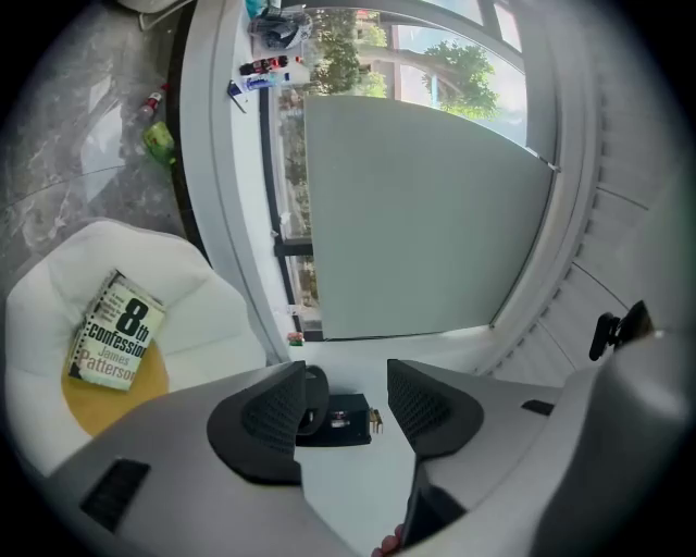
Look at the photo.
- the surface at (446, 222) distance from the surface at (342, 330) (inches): 44.8
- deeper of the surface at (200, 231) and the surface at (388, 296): surface at (388, 296)
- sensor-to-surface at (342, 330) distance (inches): 54.4
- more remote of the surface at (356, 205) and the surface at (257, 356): surface at (356, 205)
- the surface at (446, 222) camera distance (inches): 35.4
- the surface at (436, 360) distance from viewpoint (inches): 56.5
